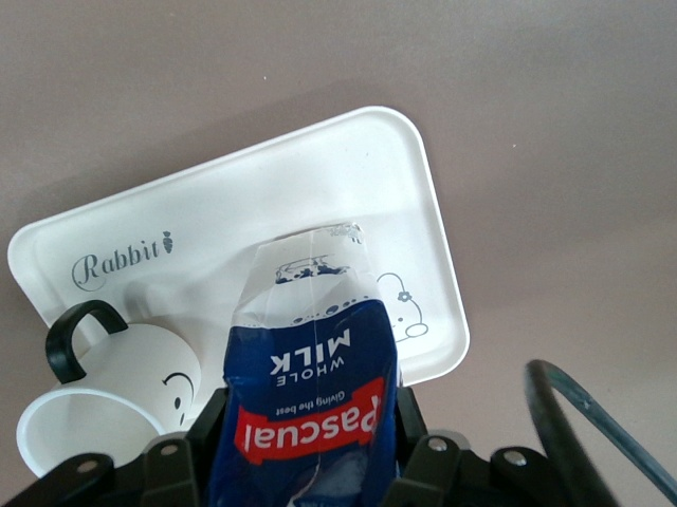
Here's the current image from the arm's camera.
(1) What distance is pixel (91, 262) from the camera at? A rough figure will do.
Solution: 0.30 m or so.
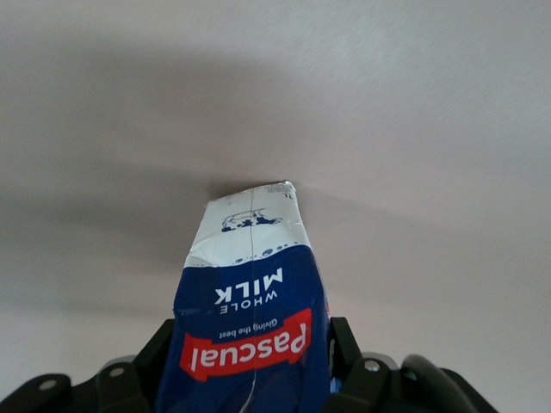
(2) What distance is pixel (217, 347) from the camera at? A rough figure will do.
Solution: 0.12 m or so.
